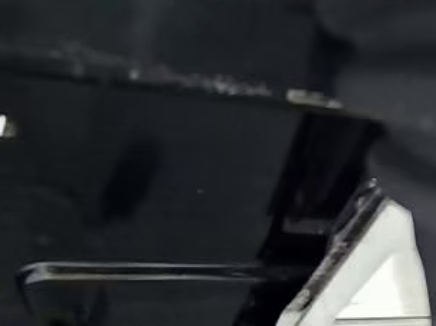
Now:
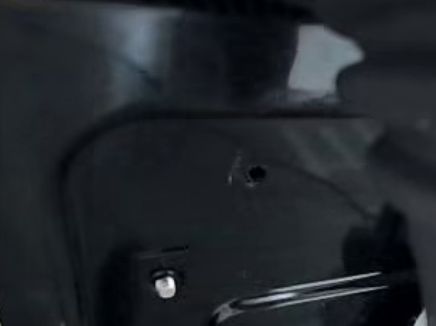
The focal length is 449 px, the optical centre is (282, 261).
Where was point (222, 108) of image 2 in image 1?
moved
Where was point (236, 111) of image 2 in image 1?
moved
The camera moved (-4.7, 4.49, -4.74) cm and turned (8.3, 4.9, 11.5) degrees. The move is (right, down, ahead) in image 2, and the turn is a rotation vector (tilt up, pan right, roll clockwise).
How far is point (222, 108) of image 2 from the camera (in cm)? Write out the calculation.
Match in image 1: it moved, so can't triangulate
Depth ≈ 8.0 cm
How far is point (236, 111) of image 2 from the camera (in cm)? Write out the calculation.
Match in image 1: it moved, so can't triangulate
Depth ≈ 8.1 cm
